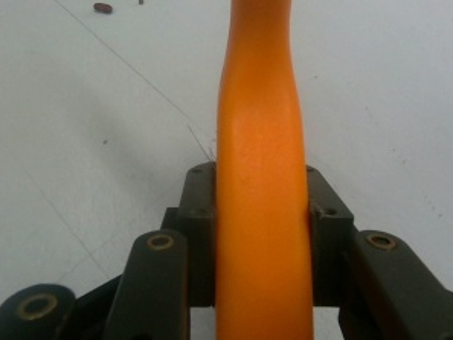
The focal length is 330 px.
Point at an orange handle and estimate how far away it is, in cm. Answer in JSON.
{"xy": [264, 299], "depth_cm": 7.4}
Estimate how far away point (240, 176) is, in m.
0.084
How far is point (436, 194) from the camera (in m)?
0.185
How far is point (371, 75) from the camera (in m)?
0.224
